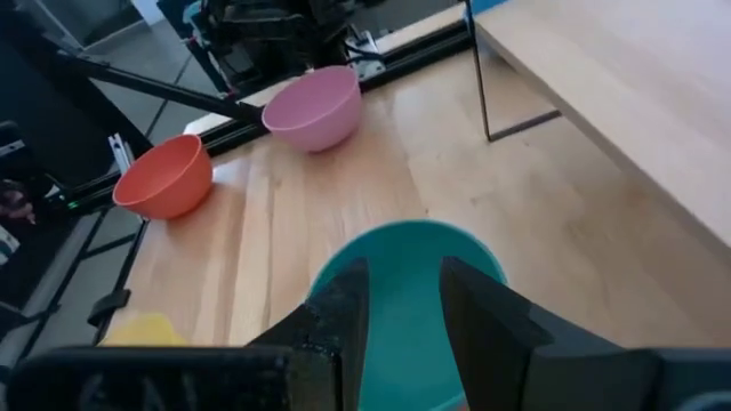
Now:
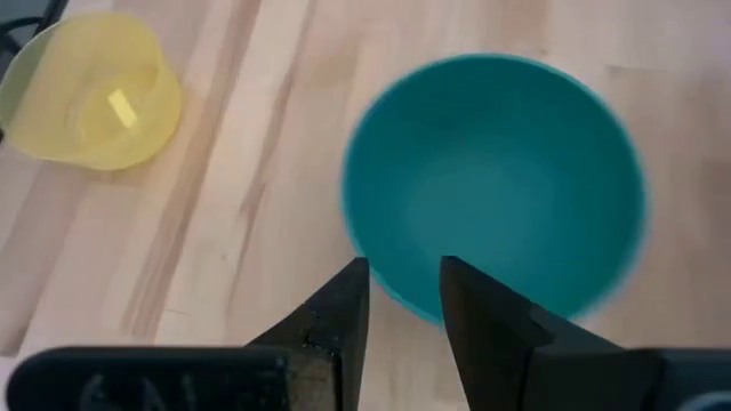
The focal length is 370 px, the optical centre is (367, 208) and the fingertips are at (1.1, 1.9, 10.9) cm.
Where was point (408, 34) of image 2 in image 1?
[336, 241]
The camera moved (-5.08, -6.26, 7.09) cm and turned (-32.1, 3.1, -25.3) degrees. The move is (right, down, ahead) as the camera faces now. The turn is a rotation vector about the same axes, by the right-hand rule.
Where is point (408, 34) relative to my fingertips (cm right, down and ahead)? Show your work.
Same point in image 1: (336, 241)
Lens distortion: small
Corrected for the turn = (336, 241) rotated by (32.1, -3.1, 25.3) degrees = (348, 2)
Shift in x = 348 - 408 = -60 px
Pixels from centre = 348 - 367 = -19 px
Depth = (focal length × move right - pixels from centre × move ahead) / shift = (370 × (-5.08) - (-19) × 7.09) / (-60) = (-1879.6 - (-134.71)) / (-60) = -1744.89 / (-60) = 29.1 cm
Right of the camera = (x - centre x) × depth / focal length = (408 - 367) × 29.1 / 370 = 3.2 cm
Down from the camera = (y - centre y) × depth / focal length = (34 - 208) × 29.1 / 370 = -13.7 cm
Offset = (right, down, depth) - fingertips = (3.2, -13.7, 29.1) - (1.1, 1.9, 10.9) = (2.1, -15.6, 18.2) cm
If I closed now, would that point be between the fingertips? no
